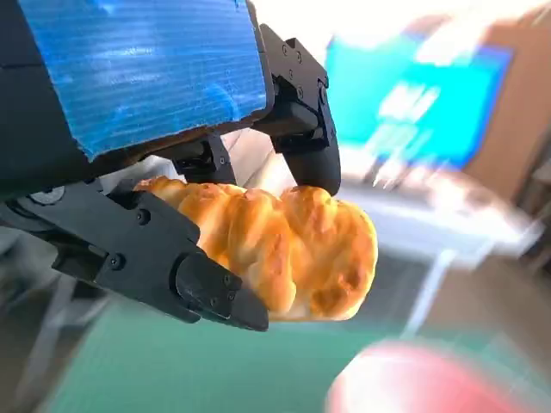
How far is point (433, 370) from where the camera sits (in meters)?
0.323

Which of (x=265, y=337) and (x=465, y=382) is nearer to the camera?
(x=465, y=382)

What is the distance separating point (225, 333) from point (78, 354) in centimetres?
16.9

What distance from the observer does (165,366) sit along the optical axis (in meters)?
0.374

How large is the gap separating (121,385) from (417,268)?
734mm

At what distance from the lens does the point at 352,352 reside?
1.514 ft

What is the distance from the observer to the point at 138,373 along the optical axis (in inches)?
14.04

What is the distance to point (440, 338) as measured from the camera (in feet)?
1.748

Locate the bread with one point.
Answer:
(283, 249)

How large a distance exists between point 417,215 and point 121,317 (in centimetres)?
67.0

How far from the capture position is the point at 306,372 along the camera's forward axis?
0.410m

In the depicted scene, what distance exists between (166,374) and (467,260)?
0.758 meters

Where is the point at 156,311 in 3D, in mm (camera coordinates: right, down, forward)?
(-159, 139, 453)

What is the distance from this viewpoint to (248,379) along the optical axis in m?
0.381

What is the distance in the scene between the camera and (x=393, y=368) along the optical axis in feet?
1.054

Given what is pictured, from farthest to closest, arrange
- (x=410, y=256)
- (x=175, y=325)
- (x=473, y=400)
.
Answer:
(x=410, y=256)
(x=175, y=325)
(x=473, y=400)

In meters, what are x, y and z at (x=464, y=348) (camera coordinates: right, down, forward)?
(0.297, 0.218, 0.522)

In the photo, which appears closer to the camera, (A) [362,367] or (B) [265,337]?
(A) [362,367]
